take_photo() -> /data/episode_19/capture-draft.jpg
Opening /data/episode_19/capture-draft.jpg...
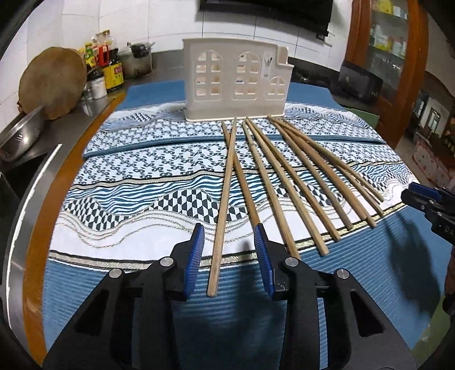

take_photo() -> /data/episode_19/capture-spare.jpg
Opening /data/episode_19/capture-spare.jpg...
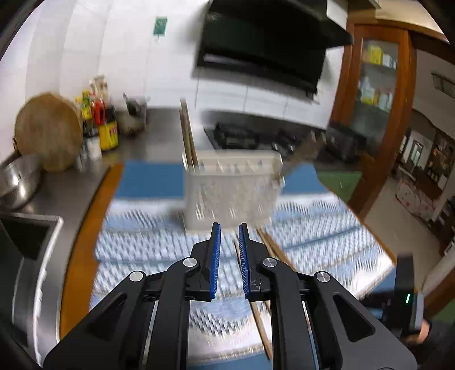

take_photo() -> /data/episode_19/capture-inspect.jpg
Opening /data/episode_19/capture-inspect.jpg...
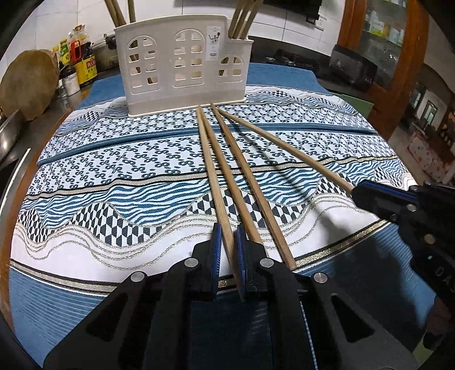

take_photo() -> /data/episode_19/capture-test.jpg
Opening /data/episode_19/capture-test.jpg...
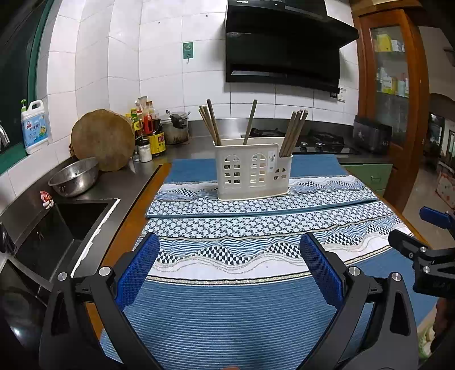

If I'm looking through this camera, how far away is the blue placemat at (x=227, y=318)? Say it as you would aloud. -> nineteen centimetres
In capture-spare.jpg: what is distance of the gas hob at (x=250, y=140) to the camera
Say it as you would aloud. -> ninety centimetres
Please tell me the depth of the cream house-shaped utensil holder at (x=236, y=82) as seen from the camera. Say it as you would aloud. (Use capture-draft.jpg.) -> twenty-five centimetres
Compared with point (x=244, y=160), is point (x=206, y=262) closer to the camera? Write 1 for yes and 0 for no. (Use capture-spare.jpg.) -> 1
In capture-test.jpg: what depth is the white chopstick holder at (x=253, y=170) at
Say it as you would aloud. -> forty-one centimetres
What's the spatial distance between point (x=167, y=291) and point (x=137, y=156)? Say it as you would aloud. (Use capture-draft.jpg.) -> twenty centimetres
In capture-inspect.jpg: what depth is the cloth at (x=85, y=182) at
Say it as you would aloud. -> fourteen centimetres
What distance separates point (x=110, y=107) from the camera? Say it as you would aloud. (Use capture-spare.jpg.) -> fifty-four centimetres
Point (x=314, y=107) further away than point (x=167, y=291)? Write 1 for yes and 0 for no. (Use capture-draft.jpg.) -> 1
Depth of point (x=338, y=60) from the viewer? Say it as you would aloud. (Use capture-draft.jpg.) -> ninety-eight centimetres
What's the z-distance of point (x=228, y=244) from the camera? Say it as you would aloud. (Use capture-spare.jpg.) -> thirty-two centimetres
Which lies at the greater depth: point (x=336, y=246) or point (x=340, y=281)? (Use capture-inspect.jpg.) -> point (x=336, y=246)
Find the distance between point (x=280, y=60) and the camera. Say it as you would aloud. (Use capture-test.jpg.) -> ninety-four centimetres
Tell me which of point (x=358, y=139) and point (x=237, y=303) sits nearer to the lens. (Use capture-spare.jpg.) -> point (x=237, y=303)
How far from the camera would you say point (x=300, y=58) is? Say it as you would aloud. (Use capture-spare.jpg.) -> ninety centimetres
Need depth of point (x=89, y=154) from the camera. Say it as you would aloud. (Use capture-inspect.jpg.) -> seventeen centimetres
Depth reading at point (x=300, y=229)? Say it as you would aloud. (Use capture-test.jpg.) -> thirty-four centimetres
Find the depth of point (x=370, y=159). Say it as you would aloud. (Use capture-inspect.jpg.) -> twenty-one centimetres
